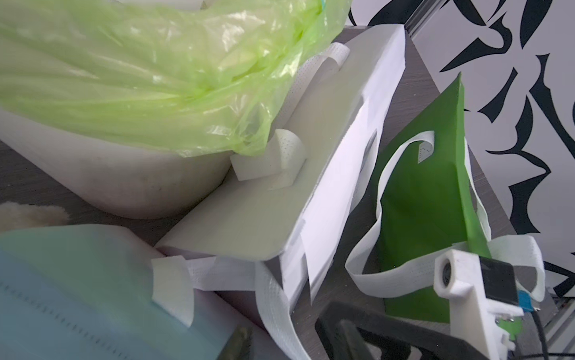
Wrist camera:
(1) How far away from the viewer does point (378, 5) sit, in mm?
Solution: 659
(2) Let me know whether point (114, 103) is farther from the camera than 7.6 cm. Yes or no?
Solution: yes
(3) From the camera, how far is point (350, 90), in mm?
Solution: 181
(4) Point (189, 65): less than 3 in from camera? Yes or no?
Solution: no
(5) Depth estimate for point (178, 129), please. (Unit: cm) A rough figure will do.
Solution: 13
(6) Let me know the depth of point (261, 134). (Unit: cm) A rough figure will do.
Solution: 15
